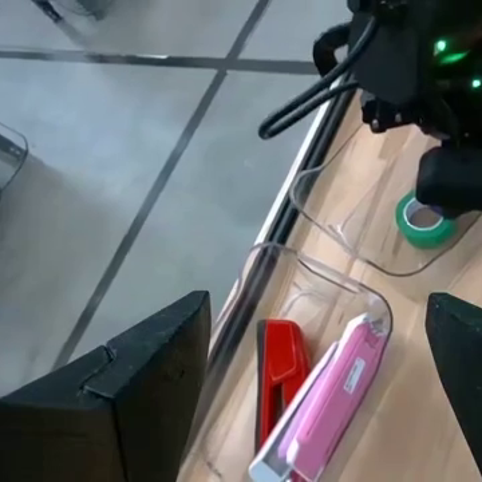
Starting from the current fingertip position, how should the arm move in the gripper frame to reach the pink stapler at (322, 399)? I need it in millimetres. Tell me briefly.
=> Travel 23 mm to the right, 187 mm down and 195 mm forward.
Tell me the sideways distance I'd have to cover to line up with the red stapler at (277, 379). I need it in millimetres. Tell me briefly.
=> For the red stapler at (277, 379): 15 mm to the left.
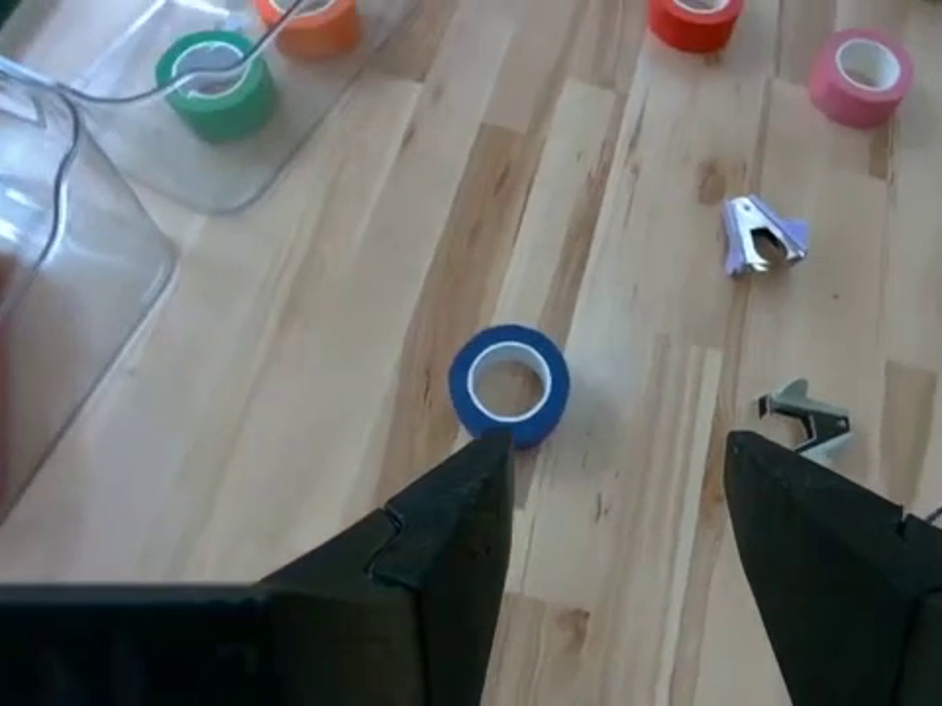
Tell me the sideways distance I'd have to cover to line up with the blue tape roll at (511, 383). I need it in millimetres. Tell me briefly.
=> For the blue tape roll at (511, 383): 39 mm to the left.
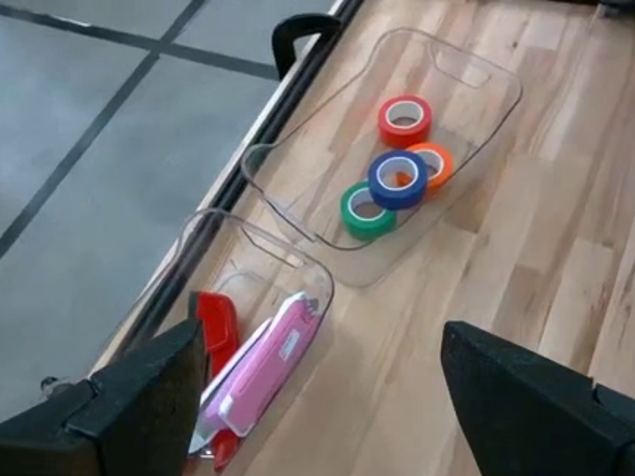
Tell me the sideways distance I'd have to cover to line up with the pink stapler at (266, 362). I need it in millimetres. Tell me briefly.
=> For the pink stapler at (266, 362): 24 mm to the left.
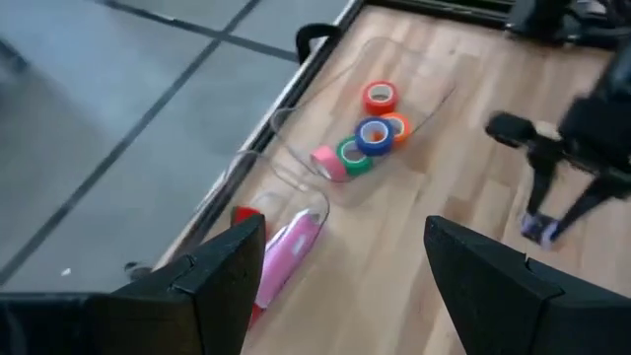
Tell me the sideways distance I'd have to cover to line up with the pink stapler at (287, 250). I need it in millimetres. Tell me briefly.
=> For the pink stapler at (287, 250): 49 mm to the left.
